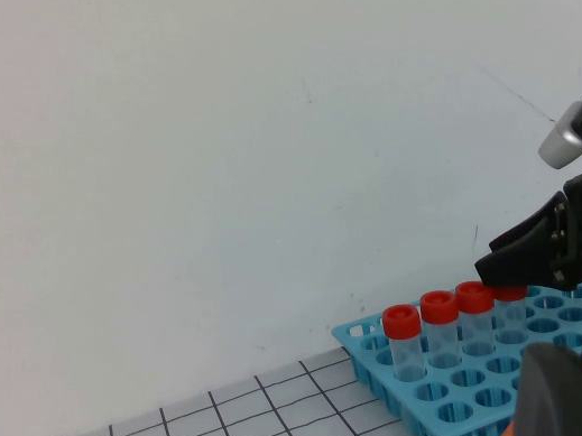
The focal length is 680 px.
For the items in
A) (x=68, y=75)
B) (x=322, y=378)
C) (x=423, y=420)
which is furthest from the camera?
(x=322, y=378)

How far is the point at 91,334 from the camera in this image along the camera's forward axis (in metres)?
0.597

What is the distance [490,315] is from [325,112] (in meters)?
0.229

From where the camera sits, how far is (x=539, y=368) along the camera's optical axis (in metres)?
0.102

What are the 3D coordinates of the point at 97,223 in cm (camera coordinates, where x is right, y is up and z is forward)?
(-16.1, -0.5, 57.6)

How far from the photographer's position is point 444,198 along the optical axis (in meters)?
0.685

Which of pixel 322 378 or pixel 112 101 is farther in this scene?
pixel 322 378

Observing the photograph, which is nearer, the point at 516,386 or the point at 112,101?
the point at 516,386

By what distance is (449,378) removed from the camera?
1.660ft

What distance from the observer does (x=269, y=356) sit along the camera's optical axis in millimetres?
661

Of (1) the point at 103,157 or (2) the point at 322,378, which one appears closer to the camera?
(1) the point at 103,157

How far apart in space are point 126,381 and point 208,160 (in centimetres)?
21.1

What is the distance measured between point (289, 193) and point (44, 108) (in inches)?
8.60

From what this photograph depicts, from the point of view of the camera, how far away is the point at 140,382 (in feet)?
2.043

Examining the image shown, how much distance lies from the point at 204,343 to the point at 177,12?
0.293 m

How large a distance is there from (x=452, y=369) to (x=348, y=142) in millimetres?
230

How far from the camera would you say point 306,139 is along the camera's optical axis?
24.41 inches

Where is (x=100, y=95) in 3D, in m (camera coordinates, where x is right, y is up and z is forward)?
(-0.152, 0.098, 0.553)

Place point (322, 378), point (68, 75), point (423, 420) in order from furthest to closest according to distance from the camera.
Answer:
point (322, 378) → point (68, 75) → point (423, 420)

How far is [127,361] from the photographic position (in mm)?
614

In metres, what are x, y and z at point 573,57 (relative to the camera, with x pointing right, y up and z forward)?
(0.290, 0.165, 0.696)

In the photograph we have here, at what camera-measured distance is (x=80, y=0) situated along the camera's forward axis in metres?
0.532

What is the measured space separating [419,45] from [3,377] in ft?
1.534
